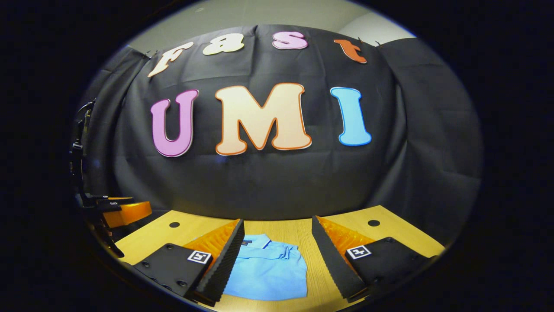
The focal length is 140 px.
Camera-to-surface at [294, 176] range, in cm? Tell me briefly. It's 49.5 cm away.
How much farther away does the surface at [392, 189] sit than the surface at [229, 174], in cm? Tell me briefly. It's 7.4 cm deeper.
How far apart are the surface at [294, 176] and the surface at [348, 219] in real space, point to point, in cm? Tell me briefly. 29.6 cm or so.
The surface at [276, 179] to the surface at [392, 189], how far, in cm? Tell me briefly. It's about 65.5 cm.
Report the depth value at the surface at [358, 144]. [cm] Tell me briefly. Estimated at 49.9 cm.
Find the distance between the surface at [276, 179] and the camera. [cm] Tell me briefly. Depth: 49.2 cm.
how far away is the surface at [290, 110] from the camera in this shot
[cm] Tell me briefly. The surface at [290, 110] sits about 47.5 cm away.
